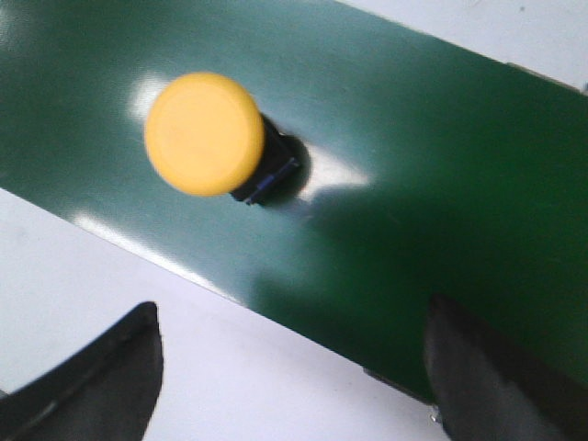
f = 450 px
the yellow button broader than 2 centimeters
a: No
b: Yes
b: Yes
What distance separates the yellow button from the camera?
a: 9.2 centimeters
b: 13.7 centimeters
b: 13.7 centimeters
